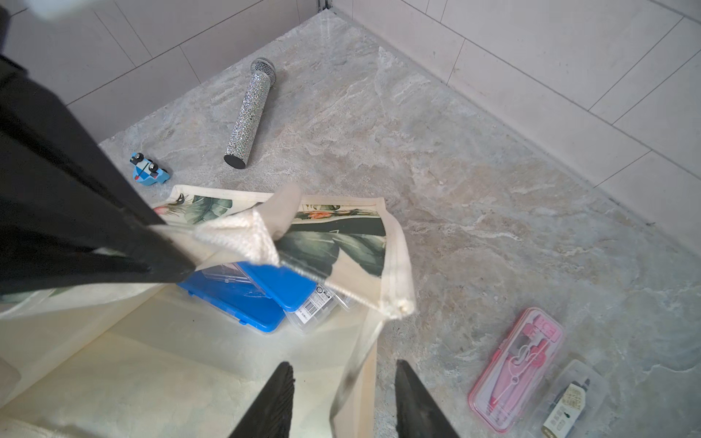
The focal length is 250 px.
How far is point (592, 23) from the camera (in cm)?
32.9
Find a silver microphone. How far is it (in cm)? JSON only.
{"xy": [250, 114], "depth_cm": 46.8}
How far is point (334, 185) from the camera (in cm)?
44.4
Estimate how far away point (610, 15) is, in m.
0.31
